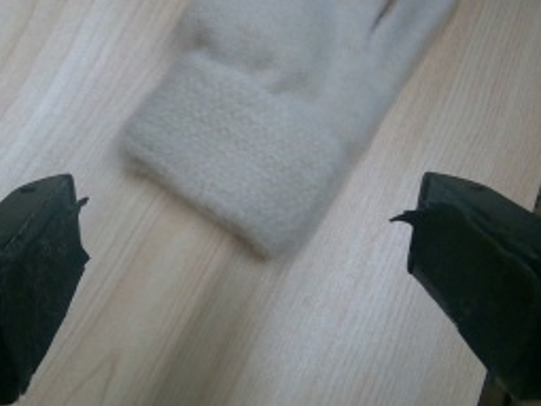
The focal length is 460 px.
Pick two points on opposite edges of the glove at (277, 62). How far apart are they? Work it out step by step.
Actual span ≈ 8.9 cm
Edges: (188, 7), (378, 125)
Span in pixels = √((378 − 188)² + (125 − 7)²) = 224 px
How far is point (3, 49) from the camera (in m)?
0.186
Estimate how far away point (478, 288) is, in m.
0.078
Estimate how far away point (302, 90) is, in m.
0.176
